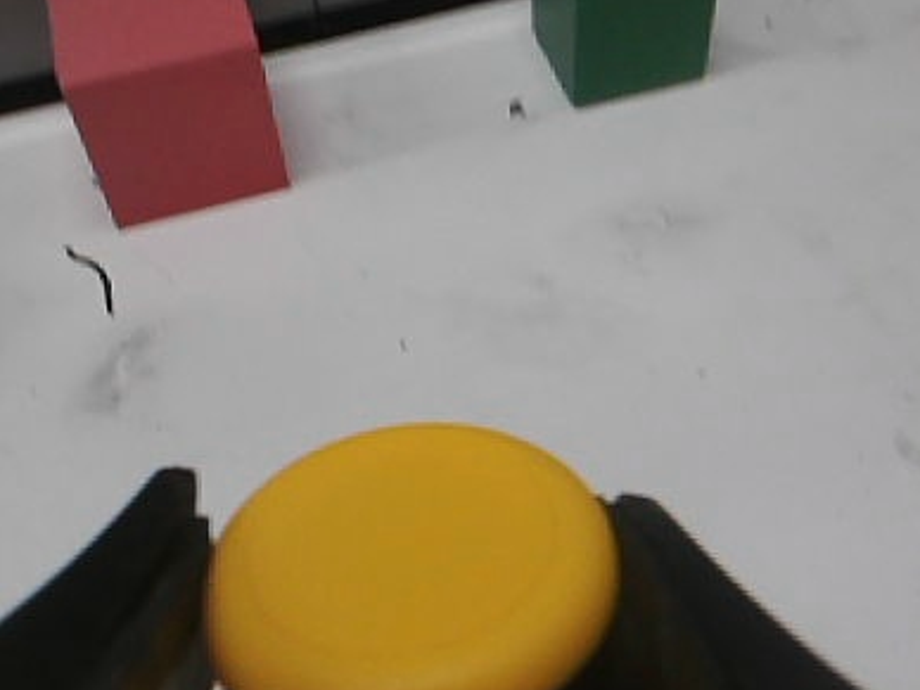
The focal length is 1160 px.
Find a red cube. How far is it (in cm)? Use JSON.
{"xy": [155, 41], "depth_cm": 36.0}
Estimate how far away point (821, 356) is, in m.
0.34
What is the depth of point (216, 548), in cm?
10.7
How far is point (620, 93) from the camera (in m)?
0.42
